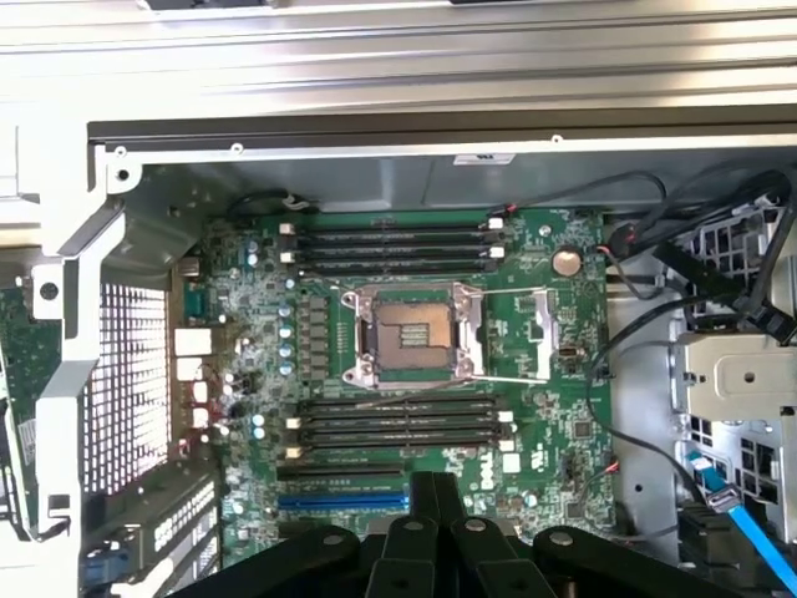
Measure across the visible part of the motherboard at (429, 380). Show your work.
True span ≈ 28.5 cm
Edge pixels: (184, 392), (582, 374)
Span in pixels = √((582 − 184)² + (392 − 374)²) = 398 px
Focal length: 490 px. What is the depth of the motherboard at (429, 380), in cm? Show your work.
Depth = focal length × true span / span in pixels = 490 × 28.5 / 398 = 35.1 cm
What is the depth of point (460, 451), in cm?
35.6
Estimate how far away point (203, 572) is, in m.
0.33
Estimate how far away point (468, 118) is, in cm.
21.0
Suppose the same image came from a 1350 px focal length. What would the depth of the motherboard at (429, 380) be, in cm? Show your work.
Depth = focal length × true span / span in pixels = 1350 × 28.5 / 398 = 96.7 cm
